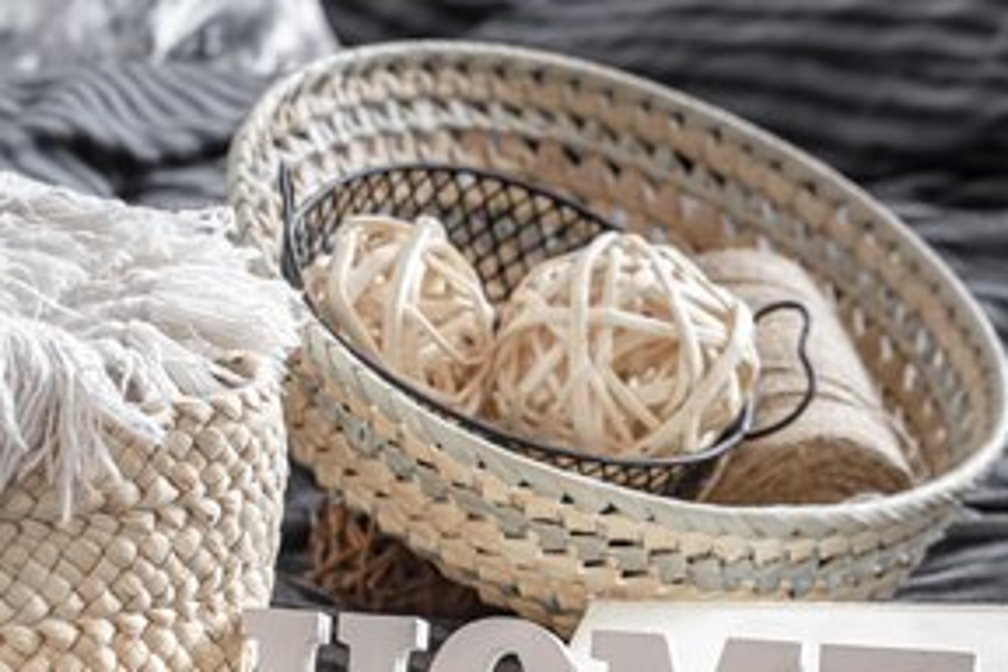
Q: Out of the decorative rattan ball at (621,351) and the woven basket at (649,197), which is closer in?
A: decorative rattan ball
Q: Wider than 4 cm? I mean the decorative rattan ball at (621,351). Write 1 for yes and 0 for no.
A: 1
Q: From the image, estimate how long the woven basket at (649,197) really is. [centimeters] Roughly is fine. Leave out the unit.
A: 30
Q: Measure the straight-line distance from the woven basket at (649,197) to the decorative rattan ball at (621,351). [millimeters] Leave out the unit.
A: 263
